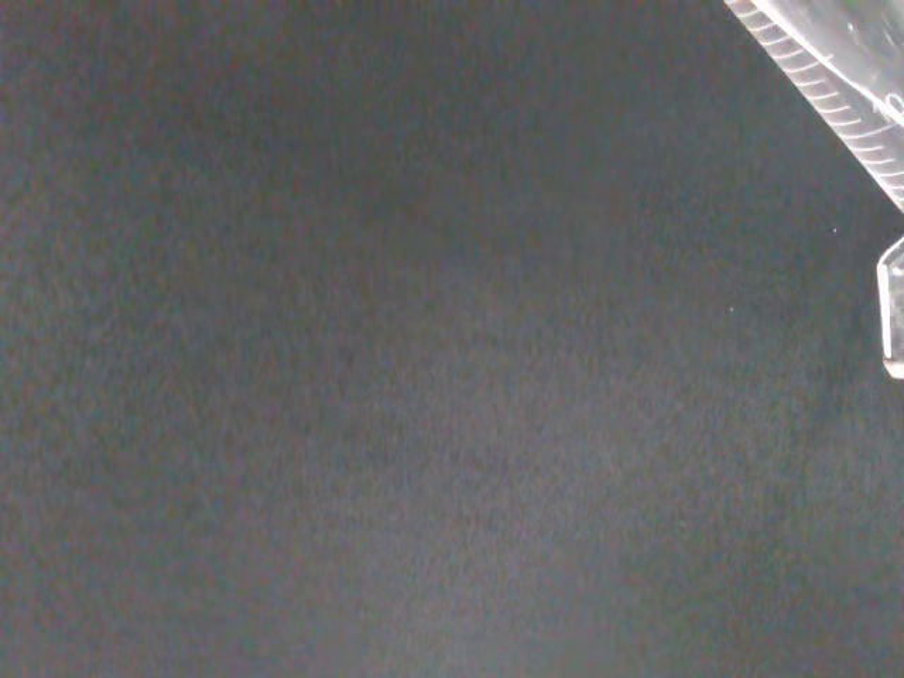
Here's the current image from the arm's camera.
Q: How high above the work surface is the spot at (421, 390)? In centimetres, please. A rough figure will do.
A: 0
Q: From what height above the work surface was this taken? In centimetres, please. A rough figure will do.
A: 28
